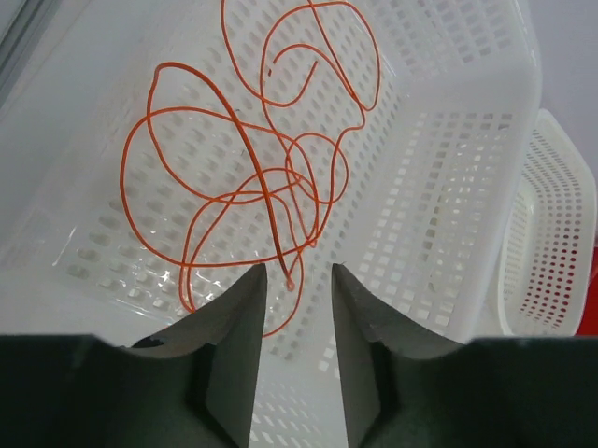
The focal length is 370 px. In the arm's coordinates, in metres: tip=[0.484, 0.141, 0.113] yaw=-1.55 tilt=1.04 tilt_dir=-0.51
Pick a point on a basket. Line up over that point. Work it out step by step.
Basket: at (418, 223)
Spot straight below the gripper: (197, 252)
Offset right in the image ≈ 0.171 m
Offset up in the image ≈ 0.015 m
Image right, in the arm's axes = (cos(yaw), sin(yaw)) = (cos(-1.55), sin(-1.55)) = (0.021, -1.000)
Image up, in the arm's axes = (-sin(yaw), cos(yaw)) = (1.000, 0.021)
Move = offset right * image right + offset up * image up = 0.171 * (0.021, -1.000) + 0.015 * (1.000, 0.021) = (0.019, -0.171) m
Goal = tip + move = (0.484, 0.141) + (0.019, -0.171) = (0.503, -0.030) m
Length of the move = sqrt(0.019^2 + (-0.171)^2) = 0.172 m
Lined up before the move (within 0.02 m)? 0.172 >= 0.02, so no
